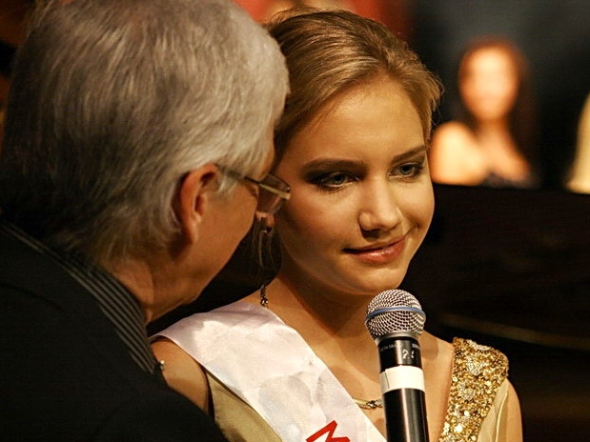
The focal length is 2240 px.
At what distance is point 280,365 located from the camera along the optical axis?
3.60 m

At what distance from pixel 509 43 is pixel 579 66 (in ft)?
1.50

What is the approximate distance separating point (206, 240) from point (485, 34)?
1097cm

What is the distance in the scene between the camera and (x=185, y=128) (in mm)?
2492

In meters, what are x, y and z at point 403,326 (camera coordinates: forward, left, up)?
(3.06, -0.15, -0.14)

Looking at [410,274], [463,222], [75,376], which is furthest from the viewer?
[463,222]

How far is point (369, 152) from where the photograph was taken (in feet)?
11.0

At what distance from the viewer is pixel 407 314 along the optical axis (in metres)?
3.08

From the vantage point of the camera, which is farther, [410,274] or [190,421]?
[410,274]

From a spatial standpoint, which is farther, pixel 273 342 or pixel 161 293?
pixel 273 342

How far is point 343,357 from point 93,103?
1352 mm

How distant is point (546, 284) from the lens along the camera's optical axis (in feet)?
24.3

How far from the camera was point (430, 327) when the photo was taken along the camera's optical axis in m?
5.22

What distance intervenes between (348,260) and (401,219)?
0.10 metres

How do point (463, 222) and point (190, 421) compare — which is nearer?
point (190, 421)

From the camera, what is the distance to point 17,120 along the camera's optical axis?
258cm

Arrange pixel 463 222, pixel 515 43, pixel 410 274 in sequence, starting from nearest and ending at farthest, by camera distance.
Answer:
1. pixel 410 274
2. pixel 463 222
3. pixel 515 43

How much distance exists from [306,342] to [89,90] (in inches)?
50.3

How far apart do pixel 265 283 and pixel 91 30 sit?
130cm

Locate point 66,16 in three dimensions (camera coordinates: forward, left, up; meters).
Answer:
(2.57, 0.26, 0.23)

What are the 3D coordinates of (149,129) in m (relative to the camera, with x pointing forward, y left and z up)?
(2.46, 0.16, 0.10)

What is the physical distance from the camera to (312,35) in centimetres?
348

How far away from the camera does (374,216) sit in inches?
132
